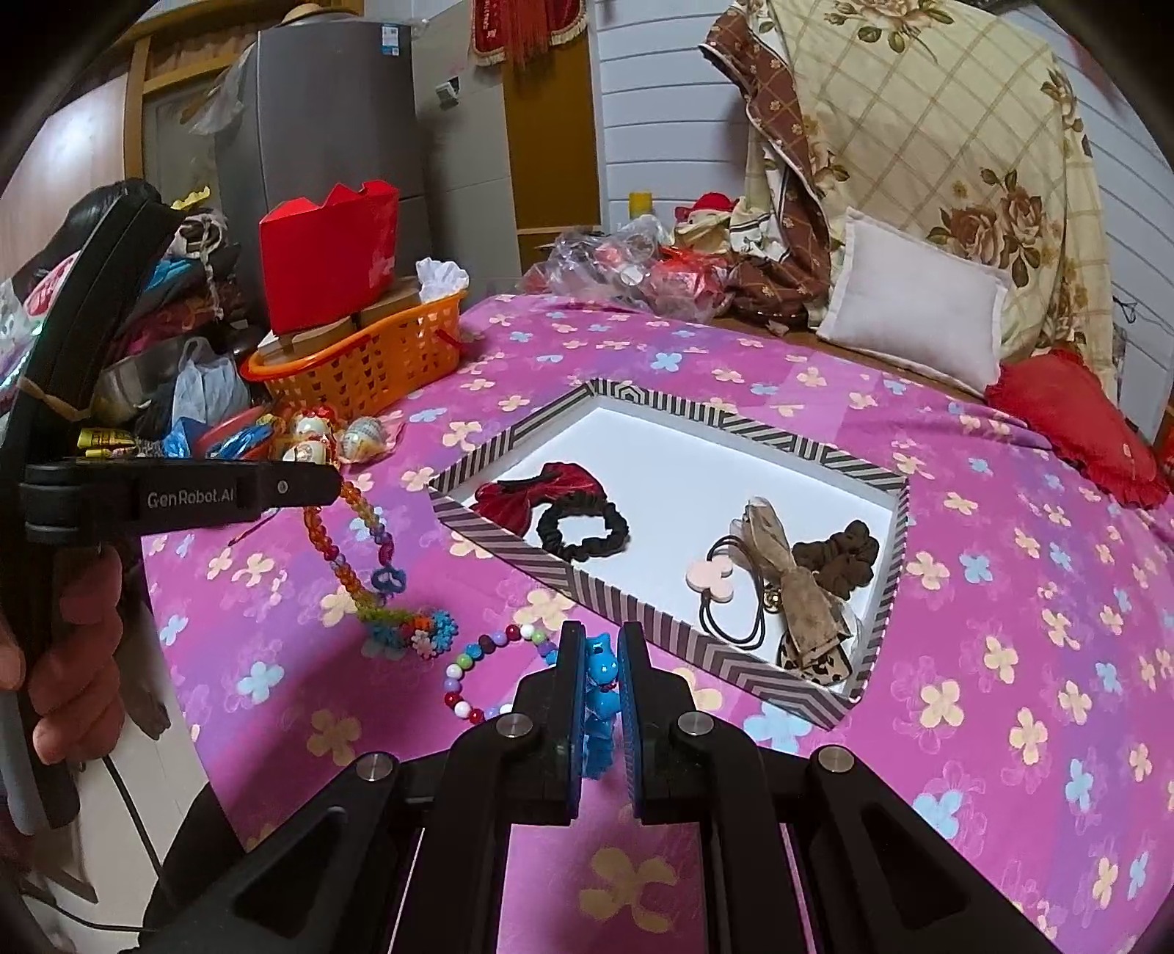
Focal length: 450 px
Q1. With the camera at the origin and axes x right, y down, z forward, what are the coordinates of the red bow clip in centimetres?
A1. [-6.5, -1.6, 34.7]

